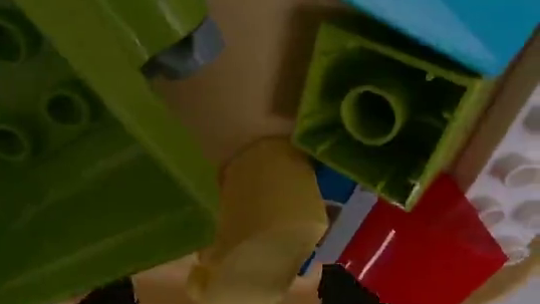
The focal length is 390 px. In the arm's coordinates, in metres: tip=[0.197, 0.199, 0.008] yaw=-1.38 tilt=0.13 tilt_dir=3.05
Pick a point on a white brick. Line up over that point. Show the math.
White brick: pixel (518, 168)
Where the gripper would land: (229, 276)
Offset right in the picture ≈ 0.080 m
Offset up in the picture ≈ 0.016 m
Picture right, in the arm's axes = (cos(yaw), sin(yaw)) = (cos(-1.38), sin(-1.38)) = (0.190, -0.982)
Picture up, in the arm's axes = (-sin(yaw), cos(yaw)) = (0.982, 0.190)
Move = offset right × picture right + offset up × picture up = 0.080 × (0.190, -0.982) + 0.016 × (0.982, 0.190) = (0.031, -0.076) m
New position = tip + move = (0.197, 0.199) + (0.031, -0.076) = (0.228, 0.123) m
Distance to move = √(0.031² + (-0.076)²) = 0.082 m
Lined up before moving (within 0.02 m)? 0.082 ≥ 0.02, so no
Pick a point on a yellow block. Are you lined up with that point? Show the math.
Yellow block: pixel (261, 229)
Where the gripper would land: (229, 276)
Offset right in the picture ≈ 0.007 m
Offset up in the picture ≈ 0.016 m
Picture right, in the arm's axes = (cos(yaw), sin(yaw)) = (cos(-1.38), sin(-1.38)) = (0.190, -0.982)
Picture up, in the arm's axes = (-sin(yaw), cos(yaw)) = (0.982, 0.190)
Move = offset right × picture right + offset up × picture up = 0.007 × (0.190, -0.982) + 0.016 × (0.982, 0.190) = (0.017, -0.004) m
New position = tip + move = (0.197, 0.199) + (0.017, -0.004) = (0.214, 0.195) m
Distance to move = √(0.017² + (-0.004)²) = 0.017 m
Lined up (within 0.02 m)? 0.017 < 0.02, so yes
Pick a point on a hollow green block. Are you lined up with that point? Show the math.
Hollow green block: pixel (379, 116)
Where the gripper would land: (229, 276)
Offset right in the picture ≈ 0.033 m
Offset up in the picture ≈ 0.038 m
Picture right, in the arm's axes = (cos(yaw), sin(yaw)) = (cos(-1.38), sin(-1.38)) = (0.190, -0.982)
Picture up, in the arm's axes = (-sin(yaw), cos(yaw)) = (0.982, 0.190)
Move = offset right × picture right + offset up × picture up = 0.033 × (0.190, -0.982) + 0.038 × (0.982, 0.190) = (0.044, -0.025) m
New position = tip + move = (0.197, 0.199) + (0.044, -0.025) = (0.241, 0.174) m
Distance to move = √(0.044² + (-0.025)²) = 0.051 m
Lined up (within 0.02 m)? 0.051 ≥ 0.02, so no
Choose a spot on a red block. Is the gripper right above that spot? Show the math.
Red block: pixel (431, 247)
Where the gripper would land: (229, 276)
Offset right in the picture ≈ 0.052 m
Offset up in the picture ≈ 0.002 m
Picture right, in the arm's axes = (cos(yaw), sin(yaw)) = (cos(-1.38), sin(-1.38)) = (0.190, -0.982)
Picture up, in the arm's axes = (-sin(yaw), cos(yaw)) = (0.982, 0.190)
Move = offset right × picture right + offset up × picture up = 0.052 × (0.190, -0.982) + 0.002 × (0.982, 0.190) = (0.012, -0.051) m
New position = tip + move = (0.197, 0.199) + (0.012, -0.051) = (0.209, 0.148) m
Distance to move = √(0.012² + (-0.051)²) = 0.052 m
Lined up (within 0.02 m)? 0.052 ≥ 0.02, so no
